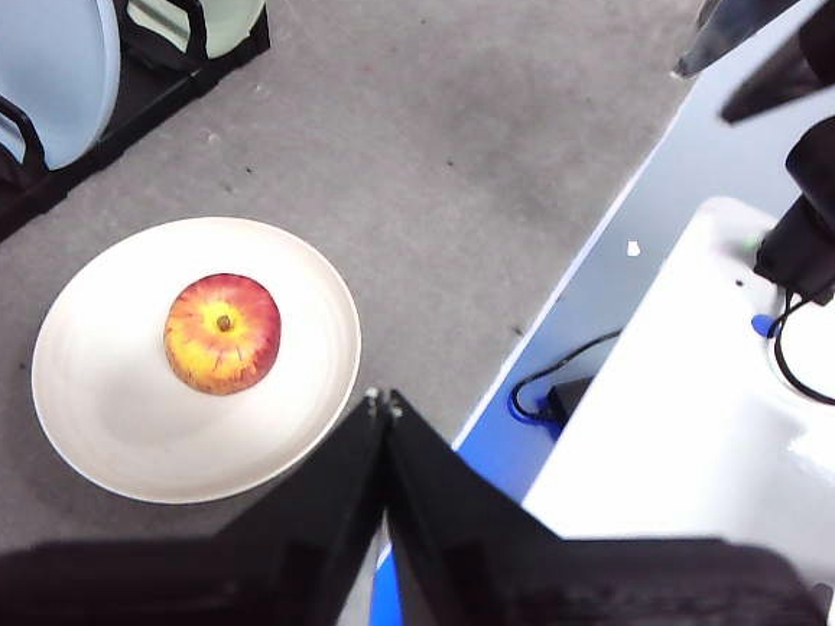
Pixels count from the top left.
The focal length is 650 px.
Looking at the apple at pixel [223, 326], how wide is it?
7.0 centimetres
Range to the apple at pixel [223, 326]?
39.8 centimetres
